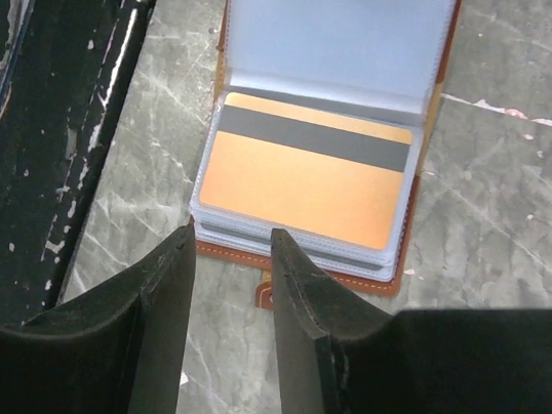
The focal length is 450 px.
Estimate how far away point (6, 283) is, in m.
0.242
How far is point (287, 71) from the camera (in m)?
0.202
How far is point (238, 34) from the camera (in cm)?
20.3
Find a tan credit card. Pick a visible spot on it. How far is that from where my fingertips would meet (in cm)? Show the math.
Where the fingertips would meet: at (229, 239), depth ≈ 14.9 cm
Tan credit card: at (307, 164), depth ≈ 20.0 cm
Forward = object depth − fingertip depth = 20.0 − 14.9 = 5.1 cm
Right of the fingertips ≈ 3.3 cm
Down from the fingertips ≈ -2.7 cm
Straight-line distance = √(forward² + right² + down²) = √(5.1² + 3.3² + (-2.7)²) = 6.6 cm
